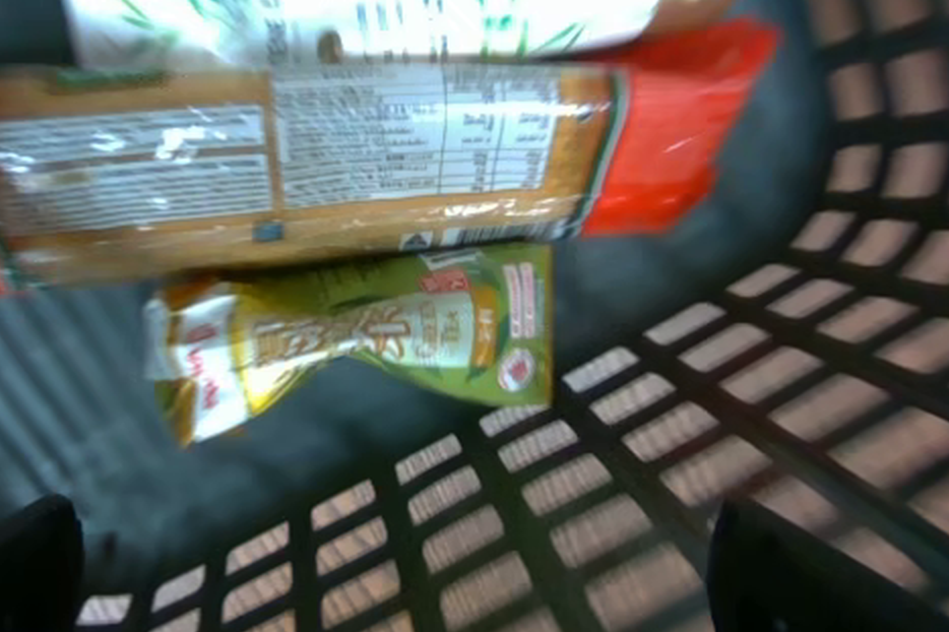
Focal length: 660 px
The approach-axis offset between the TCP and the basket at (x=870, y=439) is 0.078 metres.
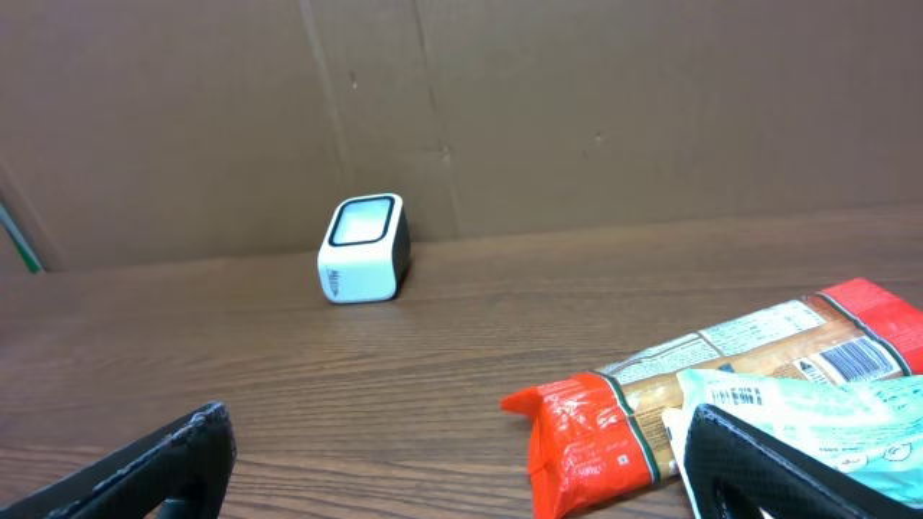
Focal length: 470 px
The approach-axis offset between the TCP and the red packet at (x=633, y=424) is 0.138 metres.
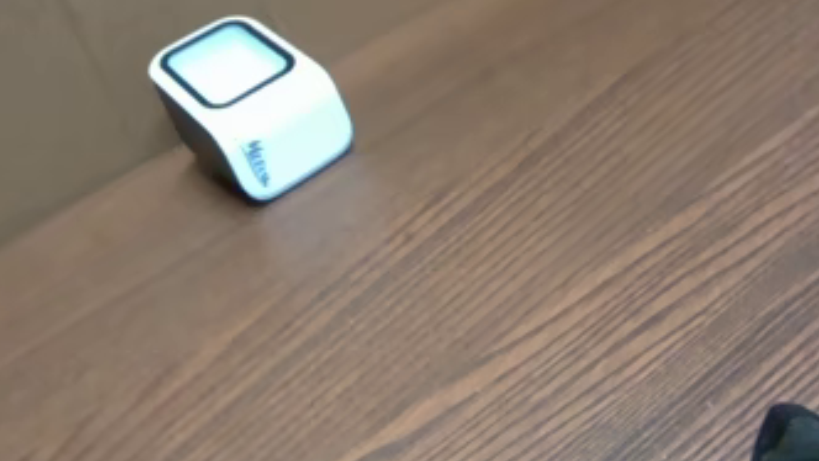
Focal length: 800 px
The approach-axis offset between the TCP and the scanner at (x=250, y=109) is 0.404 metres.
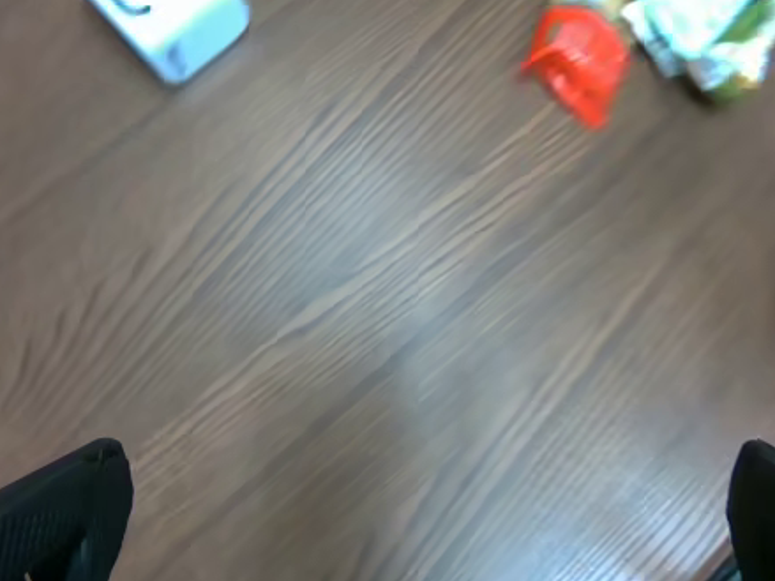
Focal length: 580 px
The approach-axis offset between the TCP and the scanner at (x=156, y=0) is 0.386 metres.
